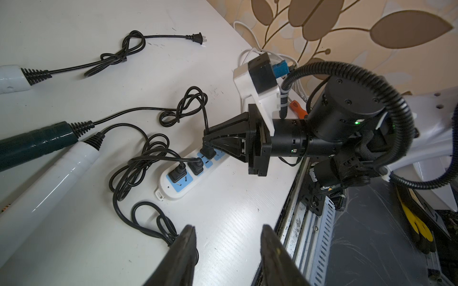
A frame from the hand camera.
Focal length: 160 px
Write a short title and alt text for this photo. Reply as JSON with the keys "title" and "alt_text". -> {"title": "Robot Arm at a Power Strip", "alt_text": "A black robot gripper reaches toward a white and blue power strip on a white table, with black cords and long cylindrical appliances nearby."}
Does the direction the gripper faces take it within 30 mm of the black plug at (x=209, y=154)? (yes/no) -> No
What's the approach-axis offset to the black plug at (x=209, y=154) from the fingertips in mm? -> 191
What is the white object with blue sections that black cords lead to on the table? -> A power strip
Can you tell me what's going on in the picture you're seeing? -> A black robotic arm is holding its gripper at a power strip on a white table, among tangled black cords attached to long white and dark green cylindrical devices.
